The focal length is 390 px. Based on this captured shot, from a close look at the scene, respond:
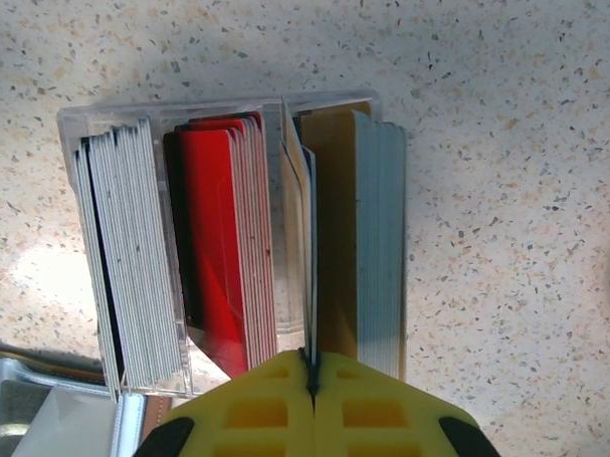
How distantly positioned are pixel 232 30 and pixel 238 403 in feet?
0.47

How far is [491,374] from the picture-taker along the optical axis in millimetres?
196

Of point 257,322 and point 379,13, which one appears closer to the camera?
point 257,322

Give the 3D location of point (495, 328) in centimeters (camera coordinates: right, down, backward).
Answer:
(9.3, 4.9, -19.0)

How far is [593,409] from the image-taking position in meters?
0.20

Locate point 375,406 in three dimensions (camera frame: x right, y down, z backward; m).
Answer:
(0.013, 0.032, -0.070)

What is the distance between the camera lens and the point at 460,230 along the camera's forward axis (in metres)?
0.18

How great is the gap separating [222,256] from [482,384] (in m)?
0.15

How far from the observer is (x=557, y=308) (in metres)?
0.19

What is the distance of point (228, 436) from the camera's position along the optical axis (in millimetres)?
58

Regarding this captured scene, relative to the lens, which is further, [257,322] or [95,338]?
[95,338]

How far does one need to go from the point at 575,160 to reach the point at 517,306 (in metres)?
0.07

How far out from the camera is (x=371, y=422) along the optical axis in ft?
0.23

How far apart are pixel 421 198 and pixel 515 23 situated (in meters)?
0.08

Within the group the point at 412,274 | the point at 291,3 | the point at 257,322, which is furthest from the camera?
the point at 412,274

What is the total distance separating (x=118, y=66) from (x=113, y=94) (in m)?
0.01

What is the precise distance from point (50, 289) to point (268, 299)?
0.13 m

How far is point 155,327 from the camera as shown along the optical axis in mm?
129

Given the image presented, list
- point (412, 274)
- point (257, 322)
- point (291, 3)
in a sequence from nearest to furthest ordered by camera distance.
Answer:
point (257, 322), point (291, 3), point (412, 274)

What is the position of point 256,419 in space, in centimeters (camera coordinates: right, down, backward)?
(-0.9, 3.5, -7.1)

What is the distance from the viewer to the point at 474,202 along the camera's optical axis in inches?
6.89

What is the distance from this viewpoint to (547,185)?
0.567 ft

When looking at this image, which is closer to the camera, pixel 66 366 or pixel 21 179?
pixel 21 179
